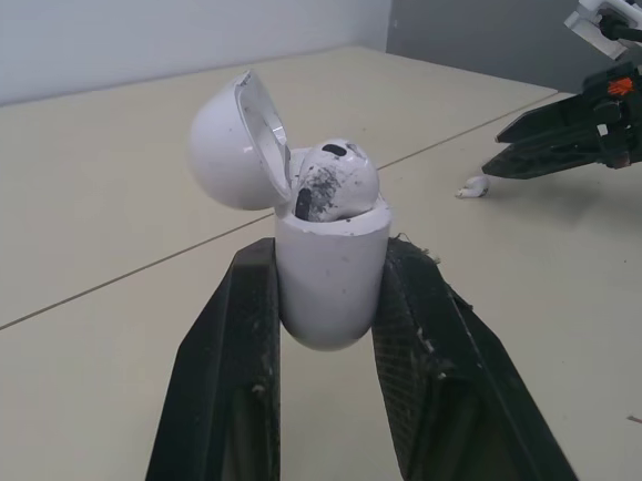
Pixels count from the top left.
**Ignore everything else; how wide is the rounded lid, in centimetres?**
The rounded lid is roughly 1.8 cm across.

